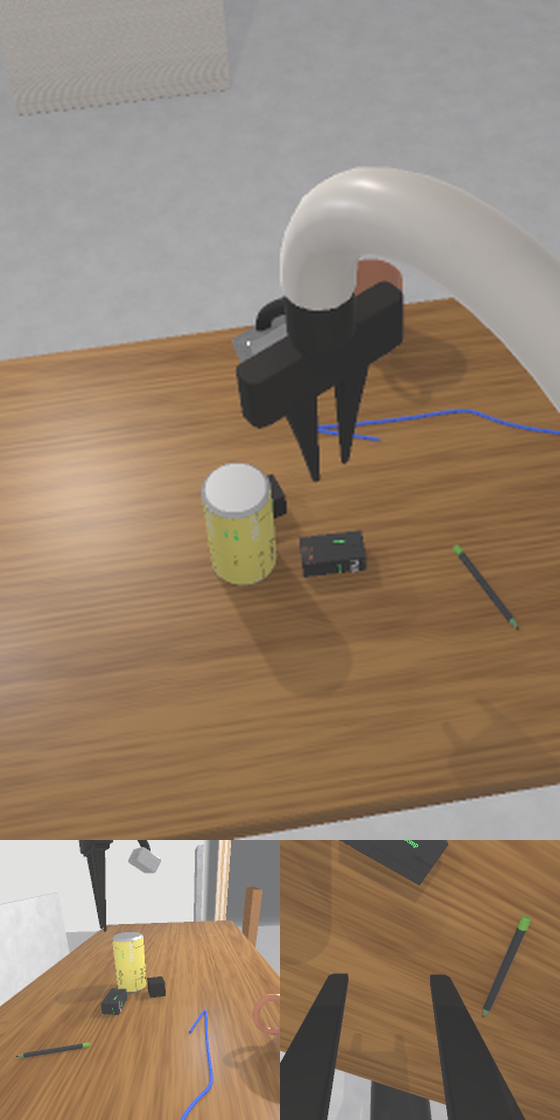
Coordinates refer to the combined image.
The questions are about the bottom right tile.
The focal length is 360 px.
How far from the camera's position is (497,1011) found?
0.36 m

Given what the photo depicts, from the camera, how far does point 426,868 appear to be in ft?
0.76

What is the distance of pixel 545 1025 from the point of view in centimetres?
37.4

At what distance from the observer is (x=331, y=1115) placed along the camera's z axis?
2.050 feet

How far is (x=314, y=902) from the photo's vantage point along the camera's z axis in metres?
0.27

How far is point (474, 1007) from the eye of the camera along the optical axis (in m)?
0.35

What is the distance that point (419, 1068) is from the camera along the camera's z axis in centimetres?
40.3

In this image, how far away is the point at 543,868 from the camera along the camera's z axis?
0.27m
